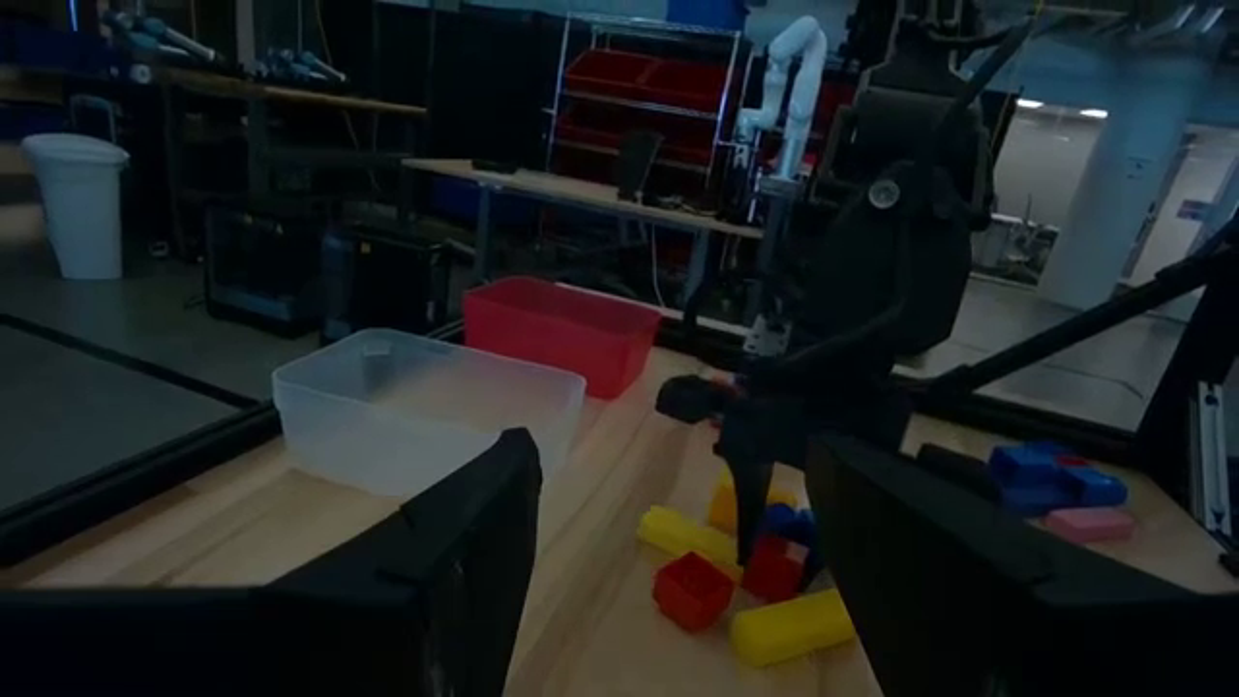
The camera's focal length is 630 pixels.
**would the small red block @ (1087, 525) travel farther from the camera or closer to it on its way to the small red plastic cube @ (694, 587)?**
Closer.

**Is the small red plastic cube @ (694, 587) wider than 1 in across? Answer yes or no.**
Yes.

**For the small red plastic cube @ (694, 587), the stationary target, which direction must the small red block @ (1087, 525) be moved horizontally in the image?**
Left.

